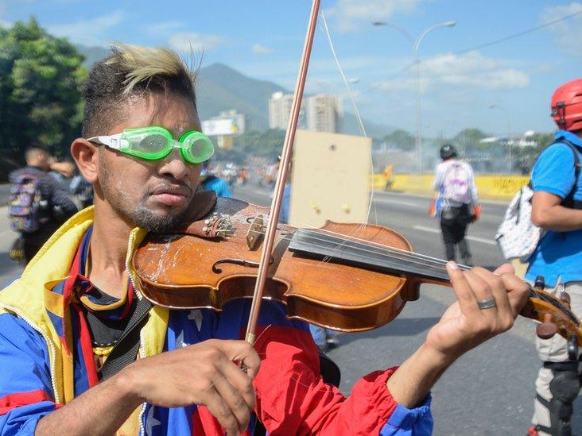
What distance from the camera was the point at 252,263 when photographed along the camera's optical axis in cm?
173

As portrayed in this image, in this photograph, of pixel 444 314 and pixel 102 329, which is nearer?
pixel 444 314

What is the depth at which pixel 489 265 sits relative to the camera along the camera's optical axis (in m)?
9.28

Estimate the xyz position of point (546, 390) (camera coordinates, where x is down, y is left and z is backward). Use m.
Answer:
(0.82, -1.21, -3.28)

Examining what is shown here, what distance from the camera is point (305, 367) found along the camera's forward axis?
155 cm

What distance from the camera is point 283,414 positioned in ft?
4.78

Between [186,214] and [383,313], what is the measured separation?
24.1 inches

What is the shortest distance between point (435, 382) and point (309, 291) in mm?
340

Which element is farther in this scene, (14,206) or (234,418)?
(14,206)

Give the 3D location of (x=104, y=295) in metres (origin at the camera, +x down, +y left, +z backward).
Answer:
(0.20, 0.48, -1.72)

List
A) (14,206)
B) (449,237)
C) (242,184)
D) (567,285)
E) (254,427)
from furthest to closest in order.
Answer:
(242,184), (449,237), (14,206), (567,285), (254,427)

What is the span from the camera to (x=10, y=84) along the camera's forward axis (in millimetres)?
39917

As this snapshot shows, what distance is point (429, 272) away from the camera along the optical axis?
1.49m

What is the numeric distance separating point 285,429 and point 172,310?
40 cm

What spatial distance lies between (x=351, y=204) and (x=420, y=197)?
28.3 m

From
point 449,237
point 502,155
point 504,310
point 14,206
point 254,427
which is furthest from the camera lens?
point 502,155

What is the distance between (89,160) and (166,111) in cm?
26

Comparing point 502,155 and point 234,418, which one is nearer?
point 234,418

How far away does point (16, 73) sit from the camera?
134 ft

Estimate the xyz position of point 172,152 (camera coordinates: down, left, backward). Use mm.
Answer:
(-160, 289, -1643)

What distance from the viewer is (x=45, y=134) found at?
43.1 m

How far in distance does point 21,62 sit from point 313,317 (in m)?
44.3

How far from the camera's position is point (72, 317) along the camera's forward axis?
1597 mm
